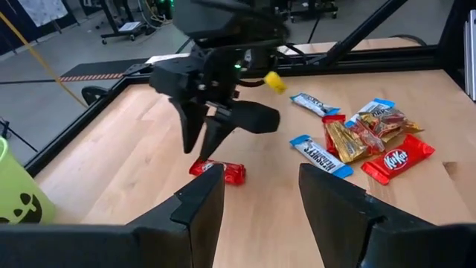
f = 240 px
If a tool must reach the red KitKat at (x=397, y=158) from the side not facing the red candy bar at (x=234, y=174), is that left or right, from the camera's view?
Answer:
right
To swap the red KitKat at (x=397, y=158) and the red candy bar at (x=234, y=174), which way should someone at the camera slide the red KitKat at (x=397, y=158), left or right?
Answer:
left
